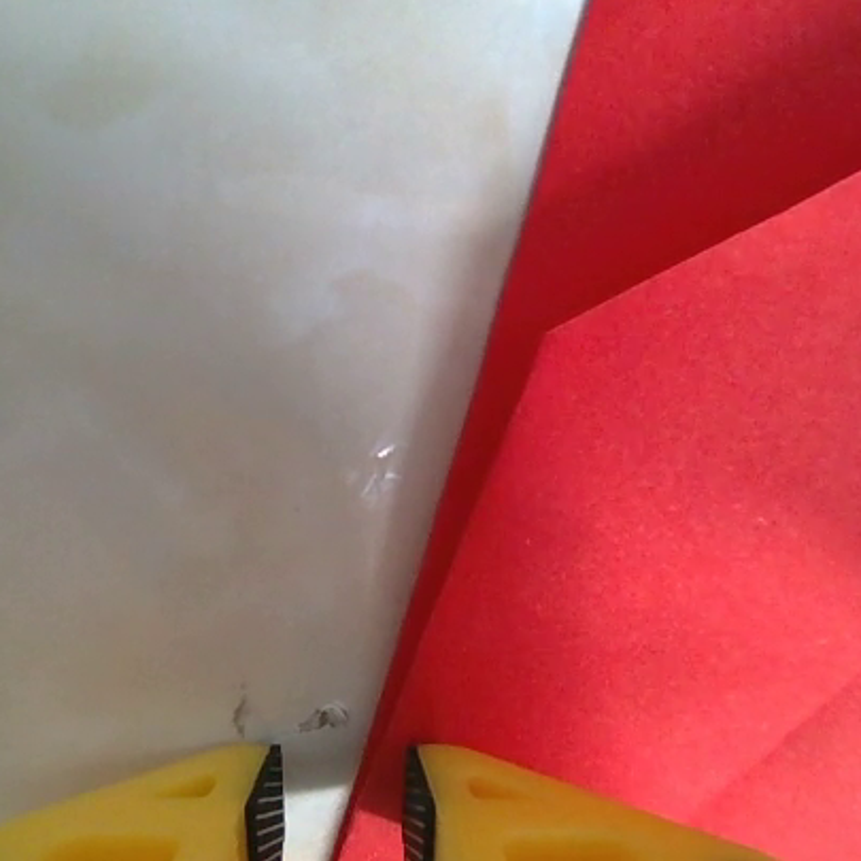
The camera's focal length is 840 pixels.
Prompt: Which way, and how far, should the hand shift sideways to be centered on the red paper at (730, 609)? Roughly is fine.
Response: 5 centimetres right

